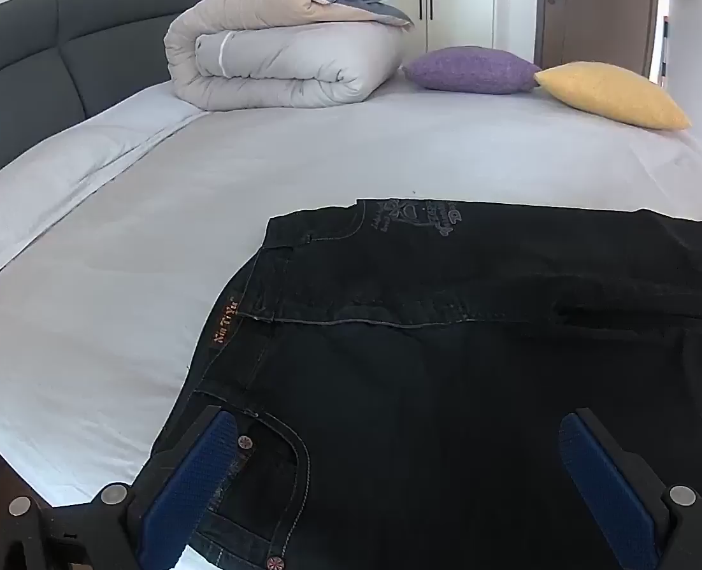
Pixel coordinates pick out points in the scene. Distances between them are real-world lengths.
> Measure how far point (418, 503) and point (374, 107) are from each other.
98.5 centimetres
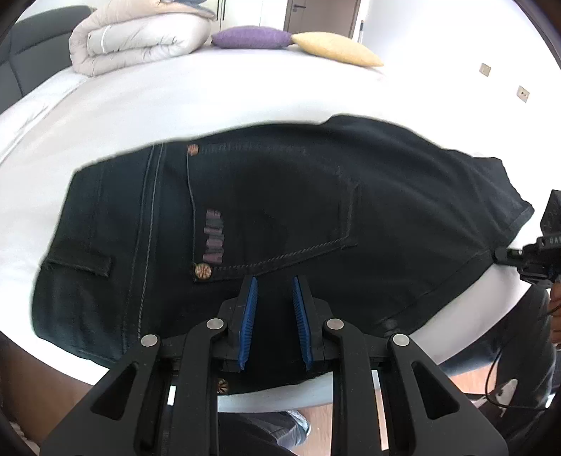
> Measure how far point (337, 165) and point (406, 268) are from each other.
10.5 centimetres
